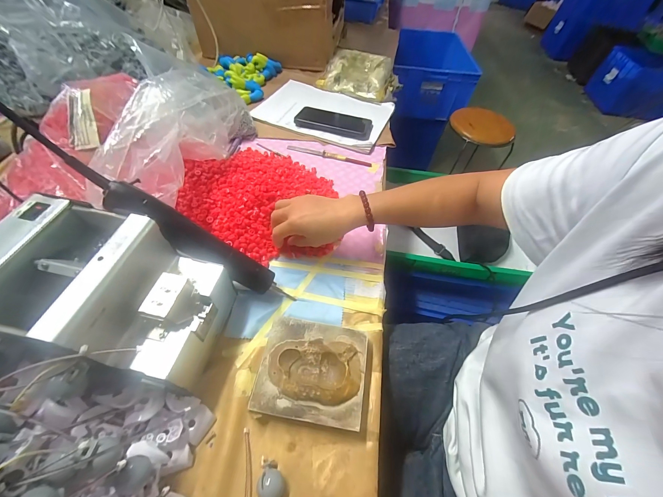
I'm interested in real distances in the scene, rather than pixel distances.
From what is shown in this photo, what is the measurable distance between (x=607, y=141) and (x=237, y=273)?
385 millimetres

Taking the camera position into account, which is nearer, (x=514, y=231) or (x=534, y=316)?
(x=534, y=316)

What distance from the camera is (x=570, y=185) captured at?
0.819 ft

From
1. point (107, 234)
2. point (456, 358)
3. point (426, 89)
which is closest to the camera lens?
point (107, 234)

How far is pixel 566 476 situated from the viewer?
19.4 centimetres

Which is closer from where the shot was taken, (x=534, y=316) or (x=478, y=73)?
(x=534, y=316)

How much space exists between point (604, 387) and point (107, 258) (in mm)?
393

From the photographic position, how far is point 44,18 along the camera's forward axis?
21.41 inches

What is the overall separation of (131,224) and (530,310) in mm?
386

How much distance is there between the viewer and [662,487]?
156 mm

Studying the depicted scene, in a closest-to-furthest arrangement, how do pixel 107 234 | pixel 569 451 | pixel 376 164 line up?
pixel 569 451 → pixel 107 234 → pixel 376 164

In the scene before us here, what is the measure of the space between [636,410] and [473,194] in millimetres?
260

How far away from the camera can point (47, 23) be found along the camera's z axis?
55.2cm

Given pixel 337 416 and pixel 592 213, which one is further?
pixel 337 416

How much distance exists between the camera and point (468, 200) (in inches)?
14.72

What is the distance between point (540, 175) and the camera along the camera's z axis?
28.6 cm

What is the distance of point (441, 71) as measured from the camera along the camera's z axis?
1388 millimetres

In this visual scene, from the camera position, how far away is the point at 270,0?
2.607ft

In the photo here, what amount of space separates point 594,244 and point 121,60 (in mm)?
953

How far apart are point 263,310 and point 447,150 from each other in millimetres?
1686

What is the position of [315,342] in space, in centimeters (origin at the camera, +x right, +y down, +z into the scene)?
(-1.8, 10.8, 32.1)

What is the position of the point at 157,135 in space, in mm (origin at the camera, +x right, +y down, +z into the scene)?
(-239, -155, 383)

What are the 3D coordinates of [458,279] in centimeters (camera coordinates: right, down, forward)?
(35.3, 8.6, 77.9)
